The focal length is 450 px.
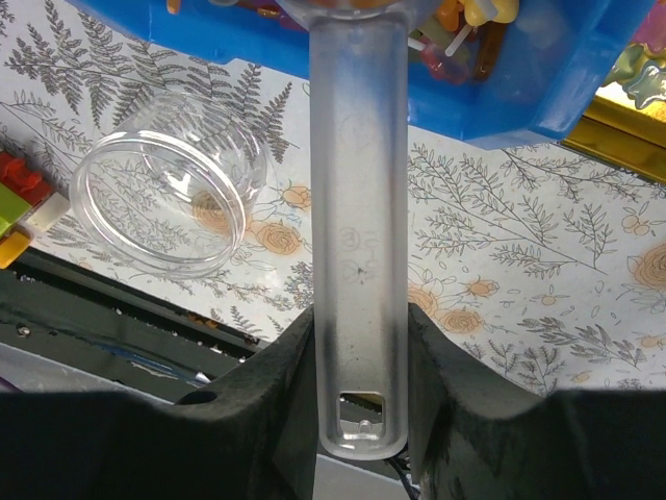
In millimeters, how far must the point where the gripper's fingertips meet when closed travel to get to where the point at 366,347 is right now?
33

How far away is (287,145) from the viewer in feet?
0.856

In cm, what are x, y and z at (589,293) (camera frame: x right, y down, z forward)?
(17.4, 2.9, 29.3)

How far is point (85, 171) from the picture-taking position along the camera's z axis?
0.295 meters

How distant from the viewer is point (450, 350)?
9.7cm

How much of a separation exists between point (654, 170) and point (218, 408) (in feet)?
0.692

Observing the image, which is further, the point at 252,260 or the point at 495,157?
the point at 252,260

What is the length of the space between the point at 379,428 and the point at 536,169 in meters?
0.185

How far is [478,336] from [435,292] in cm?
5.9

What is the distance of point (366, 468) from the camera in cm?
51.8

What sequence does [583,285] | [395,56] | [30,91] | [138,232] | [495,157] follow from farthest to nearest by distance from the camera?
1. [138,232]
2. [583,285]
3. [30,91]
4. [495,157]
5. [395,56]

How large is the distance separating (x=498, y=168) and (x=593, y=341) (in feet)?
0.564

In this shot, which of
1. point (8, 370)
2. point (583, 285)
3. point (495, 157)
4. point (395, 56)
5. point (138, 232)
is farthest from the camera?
point (8, 370)

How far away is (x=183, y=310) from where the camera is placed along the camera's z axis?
15.19 inches

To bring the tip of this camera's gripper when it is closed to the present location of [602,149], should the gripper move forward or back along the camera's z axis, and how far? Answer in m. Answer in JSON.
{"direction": "forward", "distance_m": 0.034}

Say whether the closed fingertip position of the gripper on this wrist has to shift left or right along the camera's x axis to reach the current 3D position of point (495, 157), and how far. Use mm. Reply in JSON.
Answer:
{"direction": "right", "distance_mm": 80}

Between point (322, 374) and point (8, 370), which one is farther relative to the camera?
point (8, 370)

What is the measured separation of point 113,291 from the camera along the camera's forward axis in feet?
1.278

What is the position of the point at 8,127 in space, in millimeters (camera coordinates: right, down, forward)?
(-197, -75, 288)

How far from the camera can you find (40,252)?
0.367 m

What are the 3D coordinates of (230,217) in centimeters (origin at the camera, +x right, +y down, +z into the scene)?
(-6.7, -2.2, 30.3)

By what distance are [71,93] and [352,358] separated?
242 mm

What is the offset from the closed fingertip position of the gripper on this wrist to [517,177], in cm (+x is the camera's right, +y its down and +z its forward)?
(9.4, -6.1, 9.8)

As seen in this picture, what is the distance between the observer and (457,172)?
25.2 centimetres

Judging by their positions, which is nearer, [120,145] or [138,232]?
[120,145]

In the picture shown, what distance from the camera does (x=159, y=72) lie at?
246 millimetres

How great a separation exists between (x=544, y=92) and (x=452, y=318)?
0.796 ft
